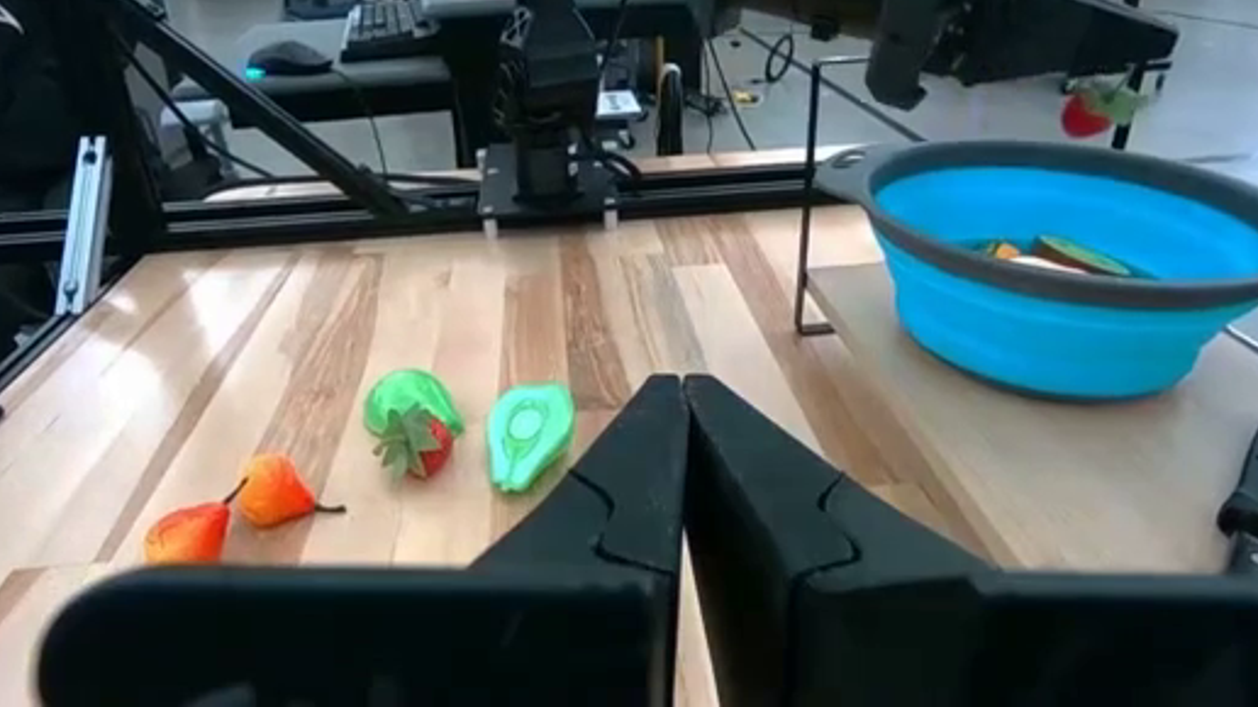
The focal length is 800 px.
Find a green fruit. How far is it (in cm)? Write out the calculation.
Pixel: (408, 388)
Opposite edges: (366, 403), (452, 403)
Apparent size = 452 - 366 = 86 px
Real size ~ 4.8 cm
Depth = focal length * real size / apparent size = 800 * 4.8 / 86 = 44.7 cm
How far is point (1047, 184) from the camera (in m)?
0.471
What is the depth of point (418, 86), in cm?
108.9
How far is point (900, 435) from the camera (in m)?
0.436
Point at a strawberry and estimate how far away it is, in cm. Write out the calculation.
Pixel: (415, 449)
Opposite edges: (391, 422), (438, 468)
Apparent size = sqrt((438 - 391)**2 + (468 - 422)**2) = 66 px
Real size ~ 3.4 cm
Depth = focal length * real size / apparent size = 800 * 3.4 / 66 = 41.2 cm
